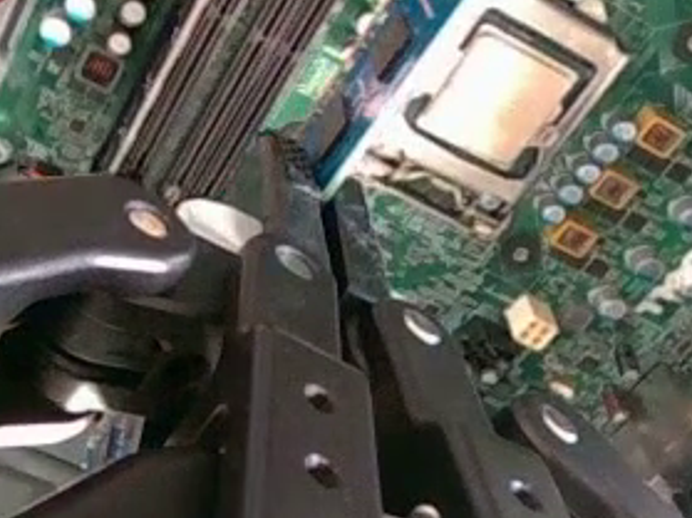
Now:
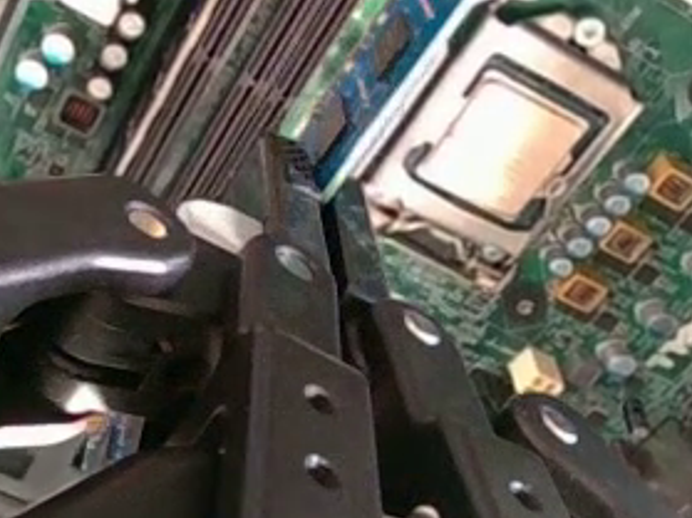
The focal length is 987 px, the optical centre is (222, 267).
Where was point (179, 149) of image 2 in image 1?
[193, 105]
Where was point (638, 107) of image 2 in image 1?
[624, 59]
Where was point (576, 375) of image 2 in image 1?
[569, 319]
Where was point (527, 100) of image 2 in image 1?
[520, 52]
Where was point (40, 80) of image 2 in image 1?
[64, 37]
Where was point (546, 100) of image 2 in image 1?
[538, 52]
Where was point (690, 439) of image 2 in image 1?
[679, 383]
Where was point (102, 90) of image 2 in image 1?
[122, 45]
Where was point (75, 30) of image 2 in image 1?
out of view
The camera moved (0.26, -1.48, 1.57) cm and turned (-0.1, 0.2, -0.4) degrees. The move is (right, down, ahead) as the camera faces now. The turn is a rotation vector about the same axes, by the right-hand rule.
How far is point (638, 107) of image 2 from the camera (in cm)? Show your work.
In image 1: (624, 59)
Lens distortion: small
With the camera's turn undone = (624, 59) rotated by (0.1, -0.2, 0.4) degrees = (622, 60)
Disparity in y = 60 − 107 = -47 px
Pixels from centre = 60 − 267 = -207 px
Depth = (focal length × move down − pixels from centre × move ahead) ÷ disparity = (987 × (-1.48) − (-207) × 1.57) ÷ (-47) = (-1460.76 − (-324.99)) ÷ (-47) = -1135.77 ÷ (-47) = 24.2 cm
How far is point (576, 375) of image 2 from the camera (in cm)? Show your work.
In image 1: (569, 319)
Lens distortion: small
With the camera's turn undone = (569, 319) rotated by (0.1, -0.2, 0.4) degrees = (565, 320)
Disparity in y = 320 − 375 = -55 px
Pixels from centre = 320 − 267 = 53 px
Depth = (focal length × move down − pixels from centre × move ahead) ÷ disparity = (987 × (-1.48) − 53 × 1.57) ÷ (-55) = (-1460.76 − 83.21) ÷ (-55) = -1543.97 ÷ (-55) = 28.1 cm
